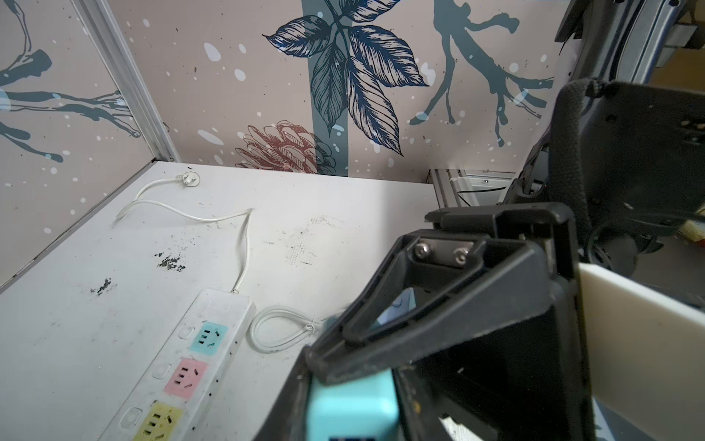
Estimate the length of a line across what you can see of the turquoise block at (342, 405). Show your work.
True span ≈ 2.4 cm
Opposite edges: (308, 405), (397, 405)
Apparent span = 397 - 308 = 89 px
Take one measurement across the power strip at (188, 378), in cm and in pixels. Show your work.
True span ≈ 8.3 cm
Opposite edges: (156, 356), (212, 395)
Apparent span = sqrt((212 - 156)^2 + (395 - 356)^2) = 68 px
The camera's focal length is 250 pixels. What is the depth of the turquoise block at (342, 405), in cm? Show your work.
Distance = focal length * true span / apparent span = 250 * 2.4 / 89 = 6.7 cm
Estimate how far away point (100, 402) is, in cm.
28.5
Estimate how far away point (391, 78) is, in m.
0.51
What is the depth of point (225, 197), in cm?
54.6
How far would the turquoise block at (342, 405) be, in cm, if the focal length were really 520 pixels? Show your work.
Distance = focal length * true span / apparent span = 520 * 2.4 / 89 = 14.0 cm
